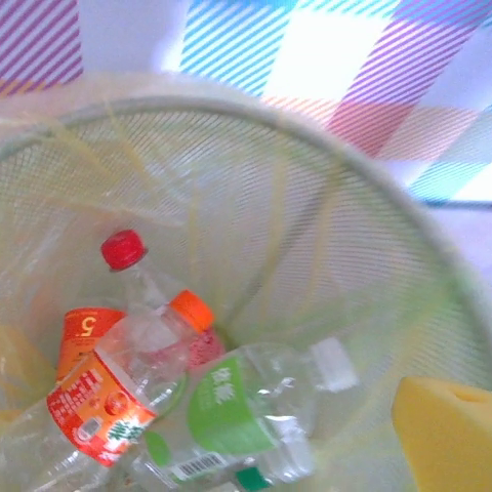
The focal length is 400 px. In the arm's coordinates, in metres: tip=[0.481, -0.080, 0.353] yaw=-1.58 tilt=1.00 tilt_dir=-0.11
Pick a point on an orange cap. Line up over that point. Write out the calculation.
Orange cap: pixel (188, 304)
Spot straight below the gripper: (141, 456)
Offset right in the image ≈ 0.024 m
Offset up in the image ≈ 0.090 m
Image right, in the arm's axes = (cos(yaw), sin(yaw)) = (cos(-1.58), sin(-1.58)) = (-0.009, -1.000)
Image up, in the arm's axes = (-sin(yaw), cos(yaw)) = (1.000, -0.009)
Move = offset right × image right + offset up × image up = 0.024 × (-0.009, -1.000) + 0.090 × (1.000, -0.009) = (0.090, -0.025) m
New position = tip + move = (0.481, -0.080) + (0.090, -0.025) = (0.571, -0.105) m
Distance to move = √(0.090² + (-0.025)²) = 0.093 m
Lined up before the move (within 0.02 m)? 0.093 ≥ 0.02, so no
